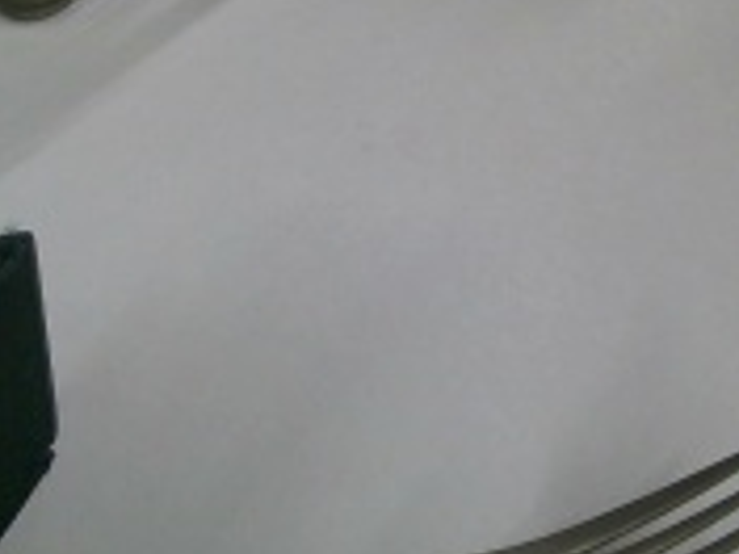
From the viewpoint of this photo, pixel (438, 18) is 24.7 cm away.
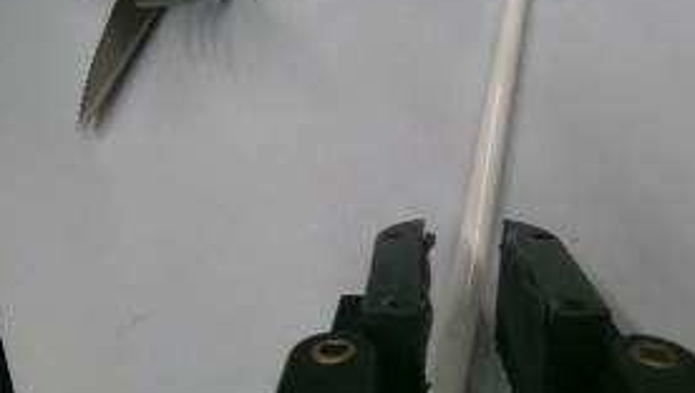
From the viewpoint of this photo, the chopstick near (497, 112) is 14.1 cm away.
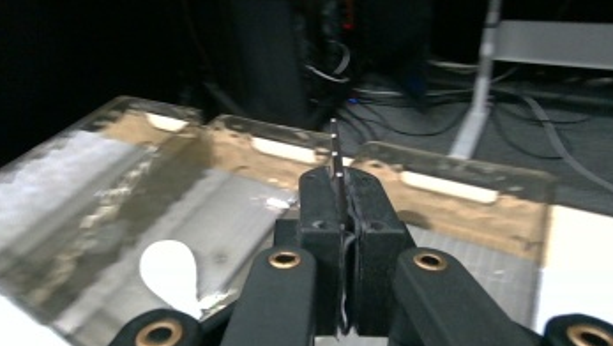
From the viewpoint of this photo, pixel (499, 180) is 32.0 cm away.
